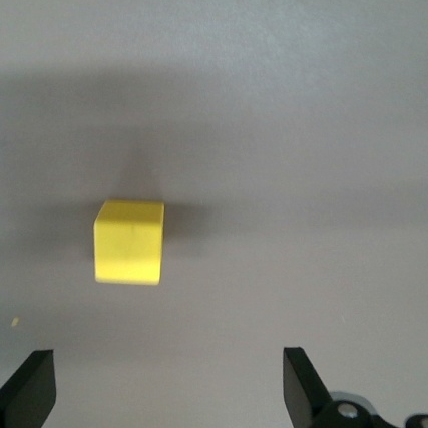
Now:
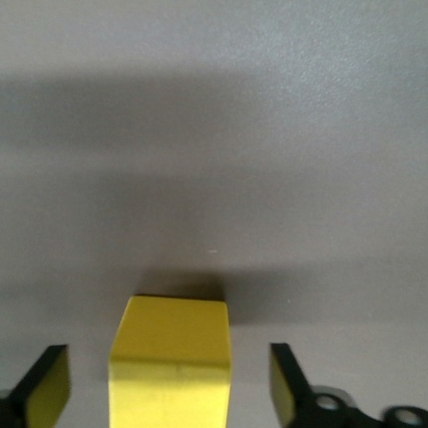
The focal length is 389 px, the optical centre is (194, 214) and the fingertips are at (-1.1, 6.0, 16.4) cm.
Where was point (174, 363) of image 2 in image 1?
[131, 223]
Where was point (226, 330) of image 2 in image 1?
[161, 212]
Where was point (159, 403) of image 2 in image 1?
[123, 250]
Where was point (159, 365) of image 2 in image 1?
[122, 226]
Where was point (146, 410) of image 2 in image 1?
[116, 253]
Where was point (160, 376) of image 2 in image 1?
[123, 231]
